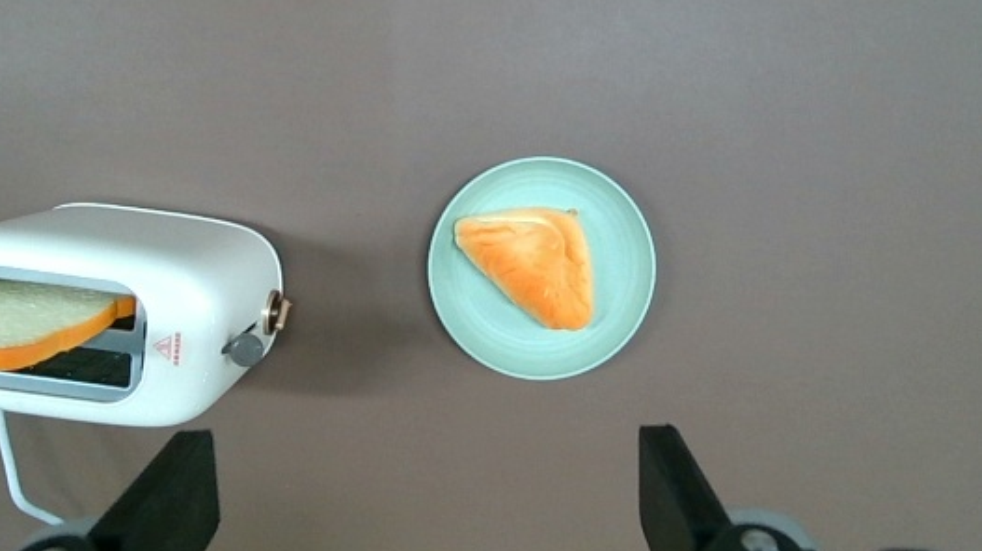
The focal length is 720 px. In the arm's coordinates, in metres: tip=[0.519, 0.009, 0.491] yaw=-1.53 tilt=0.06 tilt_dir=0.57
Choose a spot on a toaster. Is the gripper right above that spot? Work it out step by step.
Toaster: pixel (200, 276)
Going straight down, the gripper lands at: (488, 193)
Offset right in the picture ≈ -0.205 m
Offset up in the picture ≈ -0.043 m
Picture right, in the arm's axes = (cos(yaw), sin(yaw)) = (cos(-1.53), sin(-1.53)) = (0.041, -0.999)
Picture up, in the arm's axes = (-sin(yaw), cos(yaw)) = (0.999, 0.041)
Move = offset right · picture right + offset up · picture up = -0.205 · (0.041, -0.999) + (-0.043) · (0.999, 0.041) = (-0.051, 0.203) m
New position = tip + move = (0.519, 0.009) + (-0.051, 0.203) = (0.468, 0.212) m
Distance to move = √((-0.051)² + 0.203²) = 0.209 m
Lined up (within 0.02 m)? 0.209 ≥ 0.02, so no
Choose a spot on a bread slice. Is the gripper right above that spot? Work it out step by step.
Bread slice: pixel (6, 324)
Going straight down, the gripper lands at: (488, 193)
Offset right in the picture ≈ -0.313 m
Offset up in the picture ≈ -0.061 m
Picture right, in the arm's axes = (cos(yaw), sin(yaw)) = (cos(-1.53), sin(-1.53)) = (0.041, -0.999)
Picture up, in the arm's axes = (-sin(yaw), cos(yaw)) = (0.999, 0.041)
Move = offset right · picture right + offset up · picture up = -0.313 · (0.041, -0.999) + (-0.061) · (0.999, 0.041) = (-0.074, 0.310) m
New position = tip + move = (0.519, 0.009) + (-0.074, 0.310) = (0.445, 0.319) m
Distance to move = √((-0.074)² + 0.310²) = 0.319 m
Lined up (within 0.02 m)? 0.319 ≥ 0.02, so no
